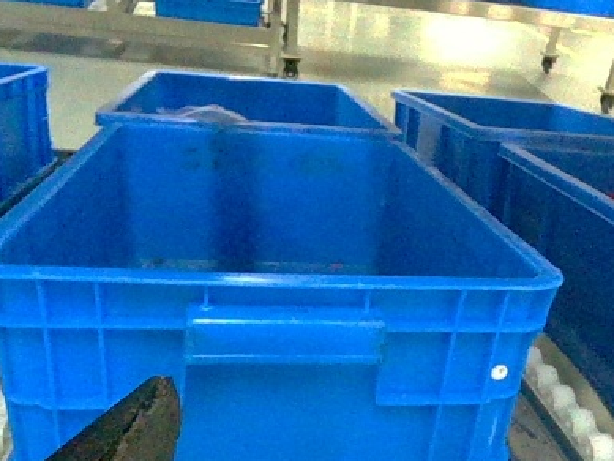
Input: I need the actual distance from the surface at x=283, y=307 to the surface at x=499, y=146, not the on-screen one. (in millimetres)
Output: Estimated: 551 mm.
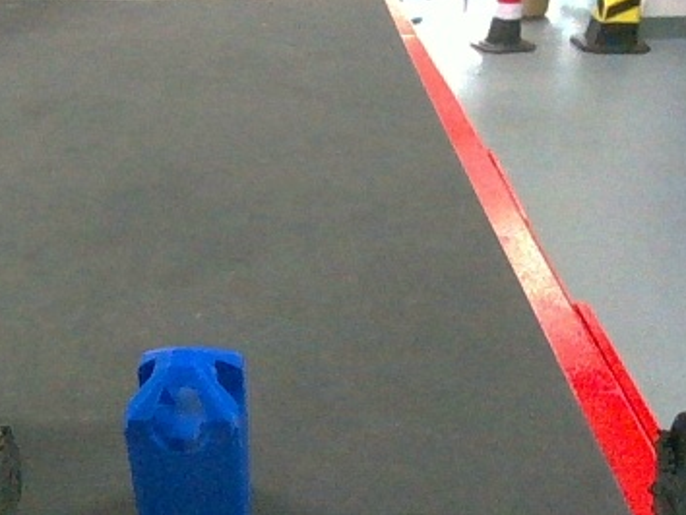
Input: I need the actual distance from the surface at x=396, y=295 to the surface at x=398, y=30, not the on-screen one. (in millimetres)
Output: Estimated: 704 mm.
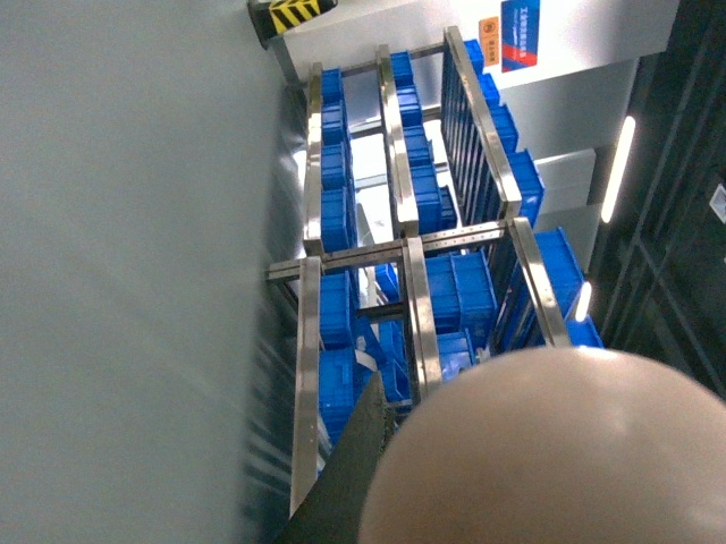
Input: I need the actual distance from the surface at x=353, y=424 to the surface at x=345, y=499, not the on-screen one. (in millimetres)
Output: Estimated: 21 mm.
